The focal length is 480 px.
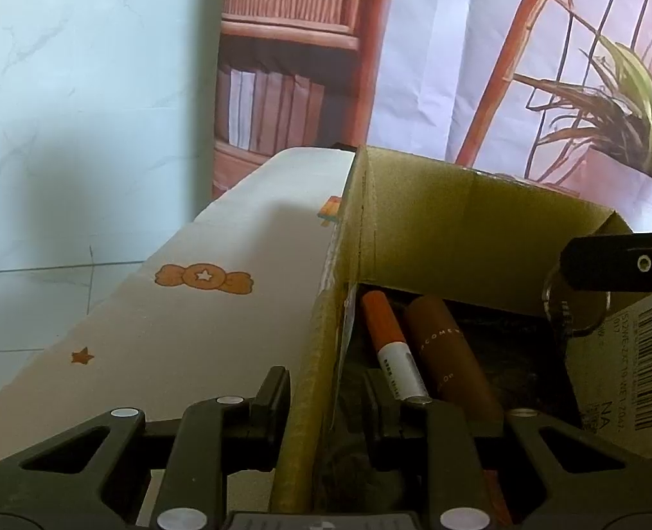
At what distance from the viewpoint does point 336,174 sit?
0.457 m

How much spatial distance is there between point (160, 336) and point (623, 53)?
1.625 feet

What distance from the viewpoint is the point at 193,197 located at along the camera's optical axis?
3.828ft

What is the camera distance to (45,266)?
1.091 meters

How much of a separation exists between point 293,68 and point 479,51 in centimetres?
20.6

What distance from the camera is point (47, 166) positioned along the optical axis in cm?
98.0

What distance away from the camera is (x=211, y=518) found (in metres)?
0.061

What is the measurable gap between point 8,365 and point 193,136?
0.668 meters

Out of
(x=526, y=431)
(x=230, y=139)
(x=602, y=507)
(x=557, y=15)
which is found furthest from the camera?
(x=230, y=139)

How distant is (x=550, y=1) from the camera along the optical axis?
0.394 metres

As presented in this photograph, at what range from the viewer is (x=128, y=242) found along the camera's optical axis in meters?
1.160

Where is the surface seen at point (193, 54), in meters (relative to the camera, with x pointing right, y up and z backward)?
(-0.302, 0.477, -0.993)

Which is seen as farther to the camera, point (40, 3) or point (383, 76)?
point (40, 3)

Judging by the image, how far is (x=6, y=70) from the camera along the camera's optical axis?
823 millimetres

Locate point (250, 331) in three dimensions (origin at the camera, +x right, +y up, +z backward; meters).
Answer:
(-0.041, -0.036, -0.259)

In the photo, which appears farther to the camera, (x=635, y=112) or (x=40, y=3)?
(x=40, y=3)

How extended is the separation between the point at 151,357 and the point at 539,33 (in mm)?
451

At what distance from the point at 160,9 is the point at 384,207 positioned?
0.912 m

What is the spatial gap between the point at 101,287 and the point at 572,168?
1.026 metres

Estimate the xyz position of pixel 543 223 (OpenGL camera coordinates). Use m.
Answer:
(0.136, 0.025, -0.278)

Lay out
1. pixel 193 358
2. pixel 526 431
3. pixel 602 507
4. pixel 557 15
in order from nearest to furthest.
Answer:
pixel 602 507, pixel 526 431, pixel 193 358, pixel 557 15

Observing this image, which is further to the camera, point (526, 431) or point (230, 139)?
point (230, 139)

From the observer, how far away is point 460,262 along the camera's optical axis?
29.7 cm
